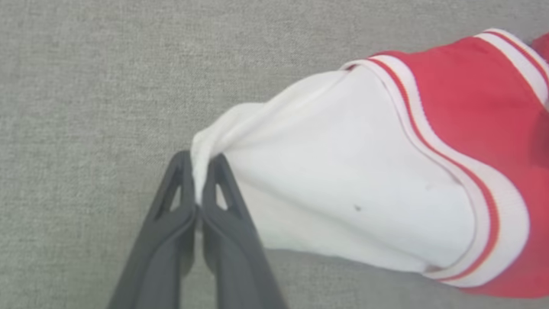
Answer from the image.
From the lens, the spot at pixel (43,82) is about 172 millimetres away.
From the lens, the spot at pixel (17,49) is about 175 millimetres away.
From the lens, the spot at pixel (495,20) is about 281 millimetres away.
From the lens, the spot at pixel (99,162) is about 168 millimetres away.
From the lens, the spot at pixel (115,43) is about 191 millimetres away.
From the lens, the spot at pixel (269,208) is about 136 millimetres away.
